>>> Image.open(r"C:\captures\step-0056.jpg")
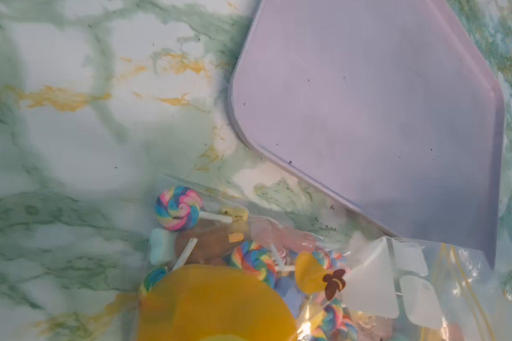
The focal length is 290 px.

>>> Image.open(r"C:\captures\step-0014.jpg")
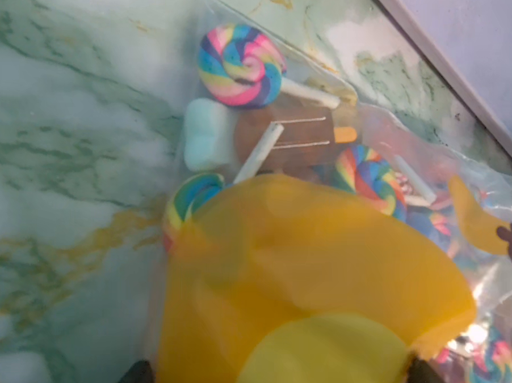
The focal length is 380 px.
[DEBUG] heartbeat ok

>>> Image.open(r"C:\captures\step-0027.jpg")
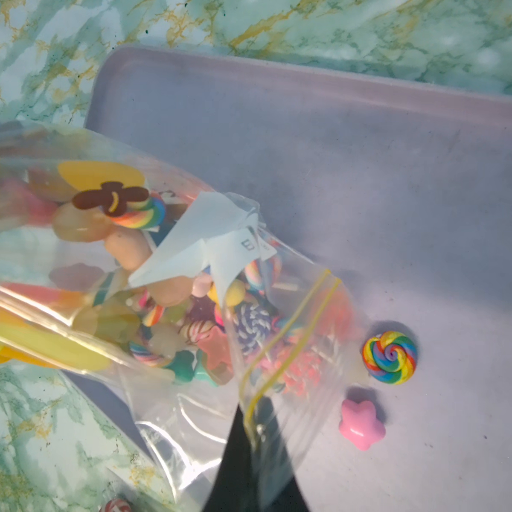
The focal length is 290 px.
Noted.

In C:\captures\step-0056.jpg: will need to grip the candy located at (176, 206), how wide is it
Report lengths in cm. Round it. 3 cm
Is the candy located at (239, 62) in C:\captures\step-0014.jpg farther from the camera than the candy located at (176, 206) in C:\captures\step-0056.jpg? nope
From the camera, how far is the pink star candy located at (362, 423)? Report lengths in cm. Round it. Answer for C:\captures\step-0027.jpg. 15 cm
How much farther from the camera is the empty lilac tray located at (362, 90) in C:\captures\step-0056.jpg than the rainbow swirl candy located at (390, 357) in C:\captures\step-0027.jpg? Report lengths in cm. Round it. 11 cm
